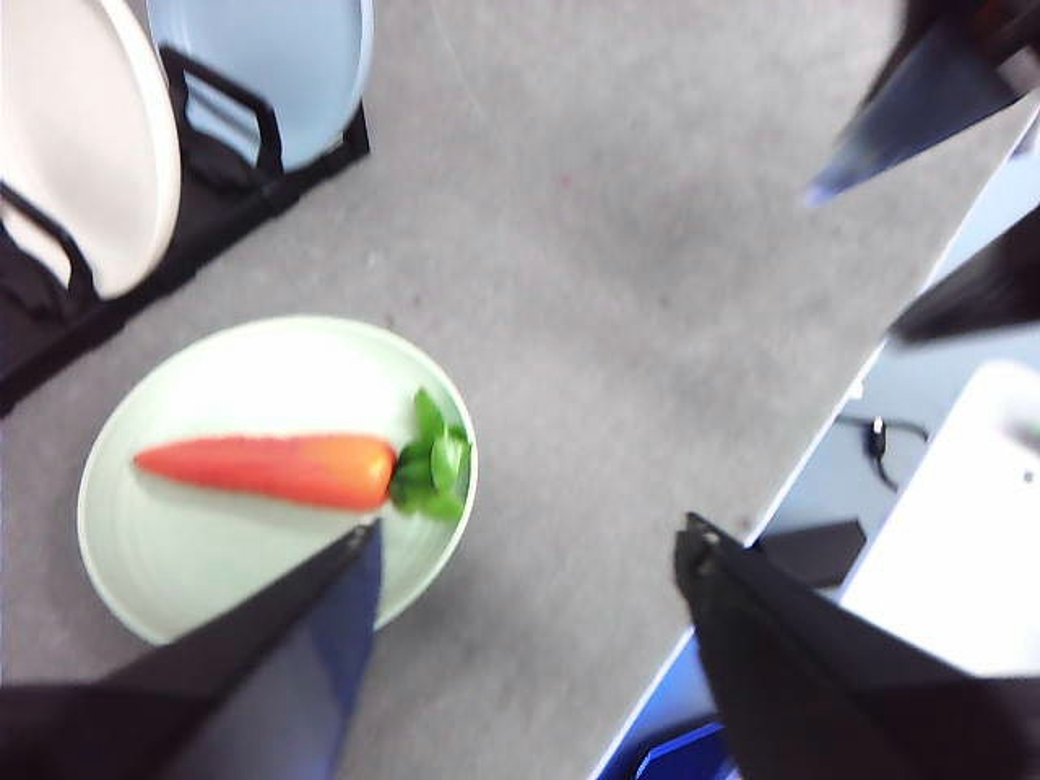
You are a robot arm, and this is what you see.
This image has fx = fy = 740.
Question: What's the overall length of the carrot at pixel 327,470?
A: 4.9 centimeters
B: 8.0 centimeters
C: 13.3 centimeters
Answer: C: 13.3 centimeters

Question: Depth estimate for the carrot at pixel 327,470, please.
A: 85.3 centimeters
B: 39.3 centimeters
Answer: B: 39.3 centimeters

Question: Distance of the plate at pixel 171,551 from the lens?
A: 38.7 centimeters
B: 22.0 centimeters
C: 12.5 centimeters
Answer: A: 38.7 centimeters

